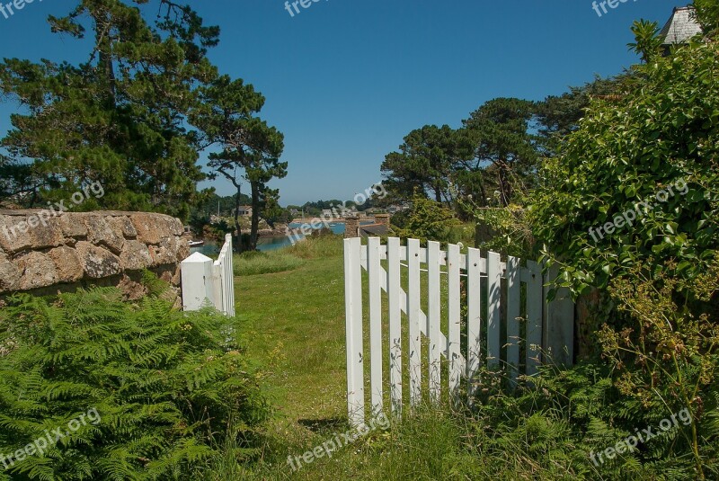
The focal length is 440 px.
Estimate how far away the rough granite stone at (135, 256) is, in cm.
348.2
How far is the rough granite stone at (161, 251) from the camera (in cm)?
394.9
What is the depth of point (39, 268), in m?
2.639
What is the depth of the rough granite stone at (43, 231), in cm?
272.3
